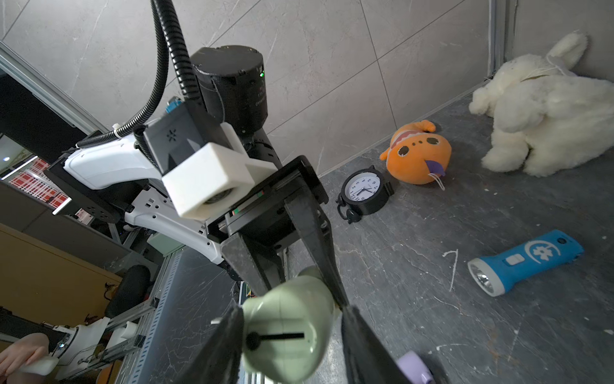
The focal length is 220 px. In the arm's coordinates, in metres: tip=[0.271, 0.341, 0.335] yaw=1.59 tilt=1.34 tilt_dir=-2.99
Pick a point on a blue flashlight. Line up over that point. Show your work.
Blue flashlight: pixel (499, 271)
Where the gripper would land: (297, 315)
Error right in the picture ~ 0.156 m
Error up in the picture ~ 0.112 m
Picture right, in the arm's axes = (cos(yaw), sin(yaw)) = (cos(1.59), sin(1.59)) = (-0.019, 1.000)
Picture up, in the arm's axes = (-sin(yaw), cos(yaw)) = (-1.000, -0.019)
Move = error right * picture right + error up * picture up = 0.156 * (-0.019, 1.000) + 0.112 * (-1.000, -0.019) = (-0.115, 0.154) m
New position = tip + move = (0.271, 0.341) + (-0.115, 0.154) = (0.156, 0.495) m
Distance to move = sqrt((-0.115)**2 + 0.154**2) = 0.192 m
Lined up already (within 0.02 m)? 0.192 >= 0.02, so no
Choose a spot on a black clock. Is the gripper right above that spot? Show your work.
Black clock: pixel (365, 194)
Where the gripper would land: (297, 315)
Error right in the picture ~ 0.025 m
Error up in the picture ~ 0.335 m
Picture right, in the arm's axes = (cos(yaw), sin(yaw)) = (cos(1.59), sin(1.59)) = (-0.019, 1.000)
Picture up, in the arm's axes = (-sin(yaw), cos(yaw)) = (-1.000, -0.019)
Move = error right * picture right + error up * picture up = 0.025 * (-0.019, 1.000) + 0.335 * (-1.000, -0.019) = (-0.335, 0.019) m
New position = tip + move = (0.271, 0.341) + (-0.335, 0.019) = (-0.064, 0.360) m
Distance to move = sqrt((-0.335)**2 + 0.019**2) = 0.336 m
Lined up (within 0.02 m)? 0.336 >= 0.02, so no
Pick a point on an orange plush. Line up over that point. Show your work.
Orange plush: pixel (416, 156)
Where the gripper would land: (297, 315)
Error right in the picture ~ 0.140 m
Error up in the picture ~ 0.317 m
Picture right, in the arm's axes = (cos(yaw), sin(yaw)) = (cos(1.59), sin(1.59)) = (-0.019, 1.000)
Picture up, in the arm's axes = (-sin(yaw), cos(yaw)) = (-1.000, -0.019)
Move = error right * picture right + error up * picture up = 0.140 * (-0.019, 1.000) + 0.317 * (-1.000, -0.019) = (-0.320, 0.134) m
New position = tip + move = (0.271, 0.341) + (-0.320, 0.134) = (-0.049, 0.475) m
Distance to move = sqrt((-0.320)**2 + 0.134**2) = 0.347 m
Lined up already (within 0.02 m)? 0.347 >= 0.02, so no
